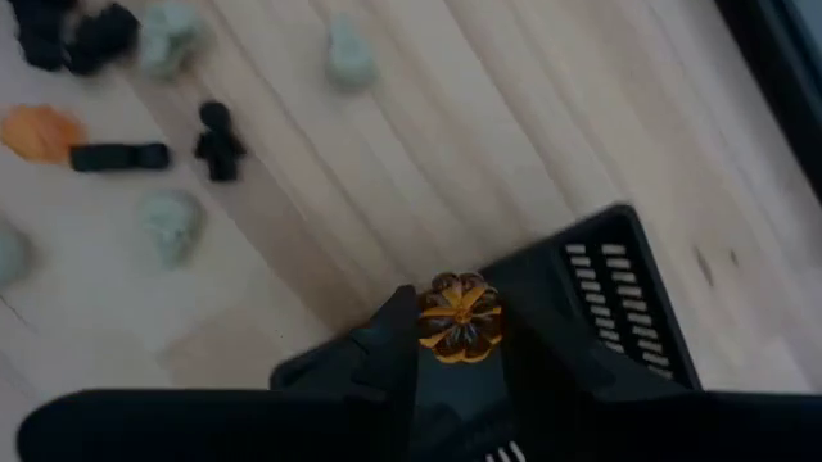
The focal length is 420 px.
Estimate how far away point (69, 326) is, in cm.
18.3
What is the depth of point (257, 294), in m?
0.195
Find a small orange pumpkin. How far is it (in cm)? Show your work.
Location: (459, 320)
Opposite edges: (461, 273), (461, 362)
Apparent size = 362 - 273 = 89 px
True size ~ 2.2 cm
Depth = focal length * true size / apparent size = 420 * 2.2 / 89 = 10.4 cm
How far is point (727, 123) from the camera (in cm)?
23.0
